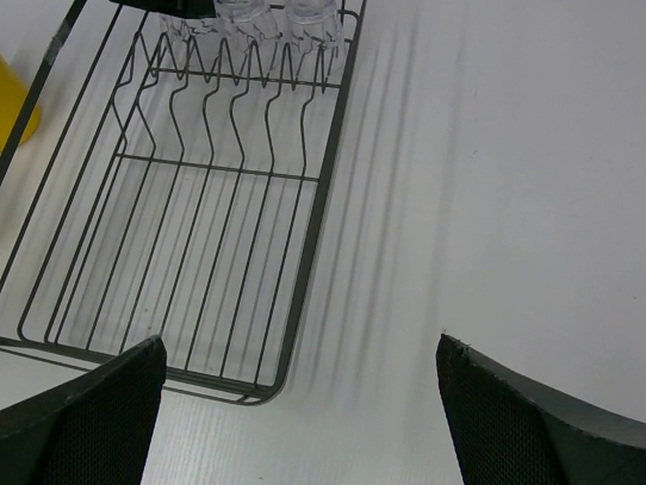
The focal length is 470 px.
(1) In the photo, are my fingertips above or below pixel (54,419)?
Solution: above
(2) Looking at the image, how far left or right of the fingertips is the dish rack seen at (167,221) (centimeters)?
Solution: left 12.8 cm
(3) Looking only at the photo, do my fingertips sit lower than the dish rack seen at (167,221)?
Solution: yes
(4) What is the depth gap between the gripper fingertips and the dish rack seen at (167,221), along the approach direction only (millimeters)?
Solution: 255 mm
